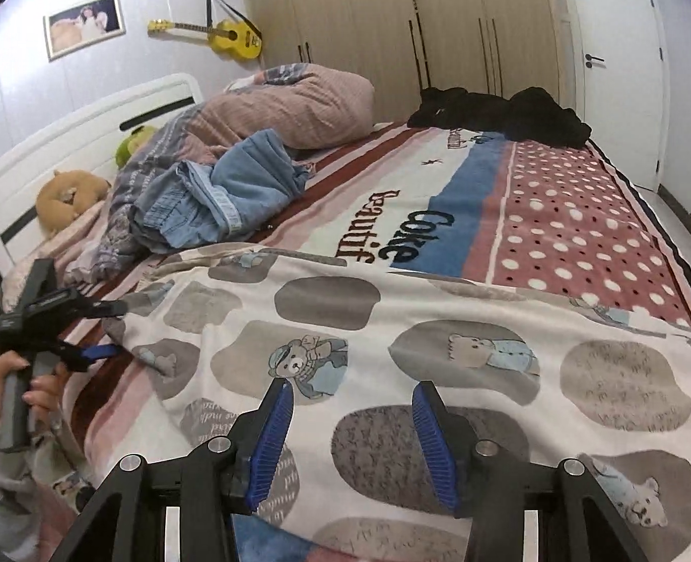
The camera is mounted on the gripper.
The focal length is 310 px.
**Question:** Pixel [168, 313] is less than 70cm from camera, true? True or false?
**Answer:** True.

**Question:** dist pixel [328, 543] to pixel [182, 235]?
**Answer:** 50.2cm.

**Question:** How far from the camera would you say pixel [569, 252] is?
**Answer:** 28.8cm.

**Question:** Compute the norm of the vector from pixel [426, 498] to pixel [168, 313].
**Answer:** 31.7cm.

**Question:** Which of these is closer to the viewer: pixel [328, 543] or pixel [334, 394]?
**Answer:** Pixel [328, 543].

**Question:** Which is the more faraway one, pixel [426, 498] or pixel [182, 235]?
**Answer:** Pixel [182, 235].

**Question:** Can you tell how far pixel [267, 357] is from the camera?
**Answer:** 23.4cm.

